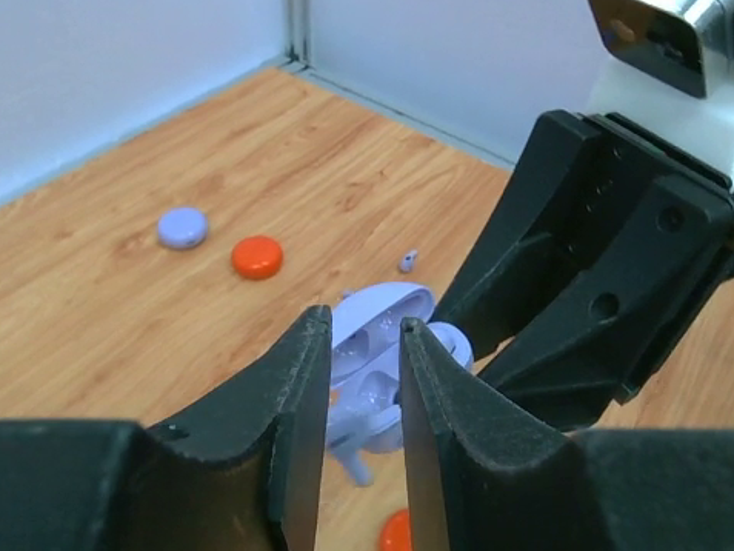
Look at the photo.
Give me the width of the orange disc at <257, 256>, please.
4.8 cm

